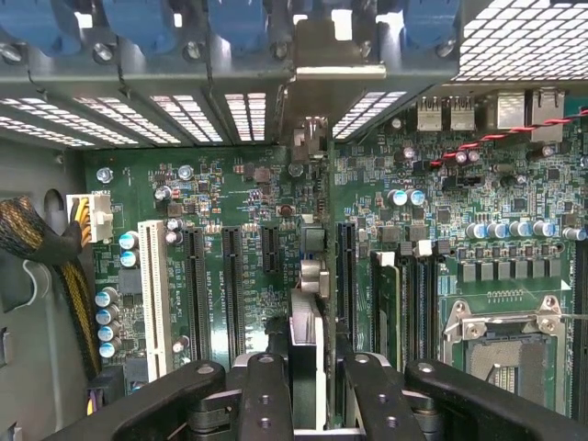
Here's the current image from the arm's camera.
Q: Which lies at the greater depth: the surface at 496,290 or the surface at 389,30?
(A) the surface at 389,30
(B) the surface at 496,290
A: (B)
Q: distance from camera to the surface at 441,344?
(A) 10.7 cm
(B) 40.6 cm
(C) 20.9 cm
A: (C)
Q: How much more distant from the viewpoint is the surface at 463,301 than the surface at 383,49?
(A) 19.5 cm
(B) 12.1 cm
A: (B)
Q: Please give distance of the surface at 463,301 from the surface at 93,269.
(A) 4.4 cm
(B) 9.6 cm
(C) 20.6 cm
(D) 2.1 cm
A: (C)
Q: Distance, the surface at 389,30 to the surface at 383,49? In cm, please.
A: 0.4 cm
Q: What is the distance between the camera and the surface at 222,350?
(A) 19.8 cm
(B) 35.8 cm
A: (A)
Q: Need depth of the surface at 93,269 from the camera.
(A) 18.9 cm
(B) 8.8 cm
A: (A)
